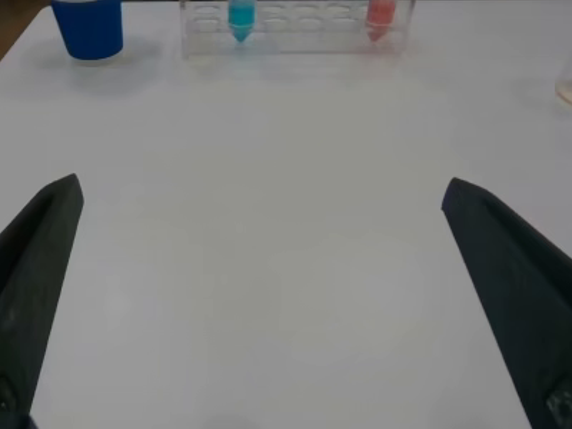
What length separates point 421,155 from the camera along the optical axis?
388 millimetres

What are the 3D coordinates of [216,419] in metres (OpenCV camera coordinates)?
(-0.034, 0.099, 0.220)

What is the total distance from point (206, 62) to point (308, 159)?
0.189 m

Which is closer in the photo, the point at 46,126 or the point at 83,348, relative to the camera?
the point at 83,348

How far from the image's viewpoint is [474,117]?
0.437m

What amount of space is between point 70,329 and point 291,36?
0.413 meters

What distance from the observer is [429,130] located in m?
0.416

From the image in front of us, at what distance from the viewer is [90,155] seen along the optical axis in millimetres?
354

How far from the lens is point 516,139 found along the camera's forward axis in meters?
0.416

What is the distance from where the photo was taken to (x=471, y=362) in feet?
0.847

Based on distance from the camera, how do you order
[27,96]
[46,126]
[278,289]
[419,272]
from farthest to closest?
[27,96] → [46,126] → [419,272] → [278,289]

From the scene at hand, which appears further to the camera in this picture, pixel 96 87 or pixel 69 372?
pixel 96 87

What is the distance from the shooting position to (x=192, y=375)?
0.770 feet

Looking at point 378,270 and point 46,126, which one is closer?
point 378,270

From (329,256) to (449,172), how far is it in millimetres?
137

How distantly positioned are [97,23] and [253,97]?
0.172 m

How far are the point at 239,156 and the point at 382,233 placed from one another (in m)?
0.127

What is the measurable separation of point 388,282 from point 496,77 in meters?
0.313

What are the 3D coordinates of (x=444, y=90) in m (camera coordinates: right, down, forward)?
(0.151, -0.121, 0.470)

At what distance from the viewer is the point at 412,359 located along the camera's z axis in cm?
25.5

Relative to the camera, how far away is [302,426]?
0.224 metres

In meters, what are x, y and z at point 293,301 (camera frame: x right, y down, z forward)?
(0.004, 0.050, 0.274)

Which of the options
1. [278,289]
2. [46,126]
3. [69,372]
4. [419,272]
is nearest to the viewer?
[69,372]
